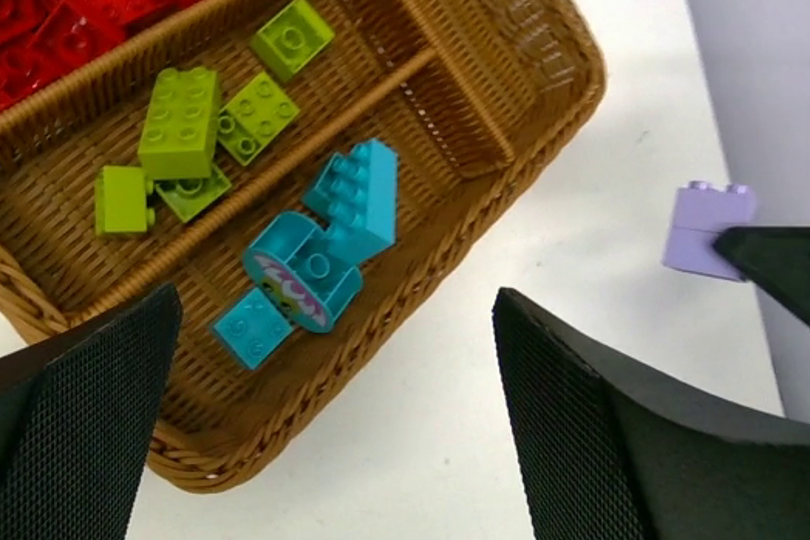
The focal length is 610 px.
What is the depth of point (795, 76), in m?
0.571
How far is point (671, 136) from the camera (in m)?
0.564
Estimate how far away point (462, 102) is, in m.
0.382
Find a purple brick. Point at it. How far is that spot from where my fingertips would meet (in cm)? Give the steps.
Where the fingertips would meet: at (334, 297), depth ~ 14.9 cm
Purple brick: at (688, 252), depth ~ 28.0 cm
Forward = object depth - fingertip depth = 28.0 - 14.9 = 13.1 cm
Right of the fingertips ~ 16.0 cm
Down from the fingertips ~ -0.5 cm
Distance = sqrt(forward**2 + right**2 + down**2) = sqrt(13.1**2 + 16.0**2 + (-0.5)**2) = 20.7 cm
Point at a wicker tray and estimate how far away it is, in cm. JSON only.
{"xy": [461, 36], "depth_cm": 44.3}
